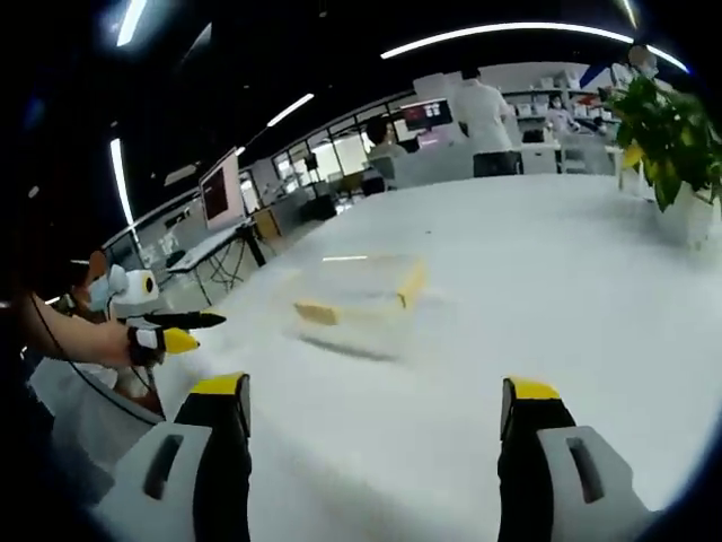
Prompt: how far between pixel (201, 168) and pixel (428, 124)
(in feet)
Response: Approximately 16.2 feet.

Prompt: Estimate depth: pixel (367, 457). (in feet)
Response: Approximately 0.5 feet.

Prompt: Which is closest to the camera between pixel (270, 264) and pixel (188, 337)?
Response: Pixel (188, 337).

